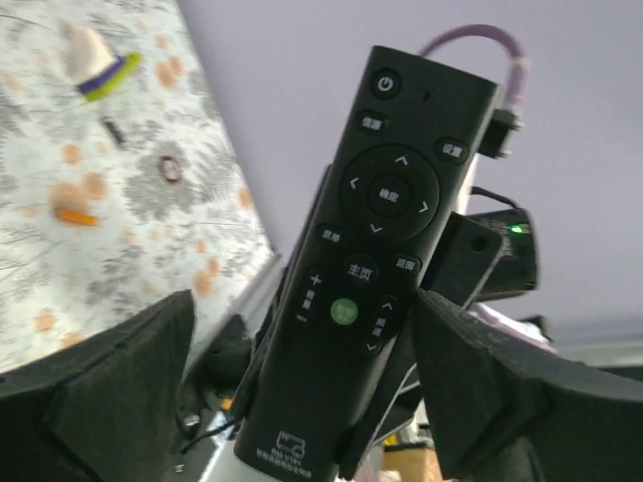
Input: How far is it from the remote at (374, 261) over to the battery at (72, 214)?
(A) 7.6 in
(B) 10.8 in
(C) 15.2 in
(D) 5.4 in
Output: (C)
Input: How far is it from pixel (566, 153) over to pixel (347, 277)?
(A) 252.5 in
(B) 26.2 in
(C) 118.6 in
(D) 55.8 in
Output: (B)
Input: How far is it from pixel (630, 389) over to pixel (490, 384)?
(A) 1.0 in
(B) 1.7 in
Output: (A)
Input: How far is it from pixel (264, 93) over to pixel (53, 303)?
(A) 36.3 in
(B) 19.4 in
Output: (B)
Input: Does the remote at (374, 261) lie farther from the camera than the battery at (72, 214)?
(A) No
(B) Yes
Output: (A)
Input: Which one is closer up, pixel (630, 389) or pixel (53, 303)?
(A) pixel (53, 303)
(B) pixel (630, 389)
Output: (B)
Input: Estimate depth: pixel (566, 153).
(A) 26.5 in
(B) 45.0 in
Output: (A)
Input: Compute the depth of pixel (490, 384) in camera coordinates.
(A) 31.3 in
(B) 14.8 in
(C) 7.0 in
(D) 3.3 in
Output: (D)
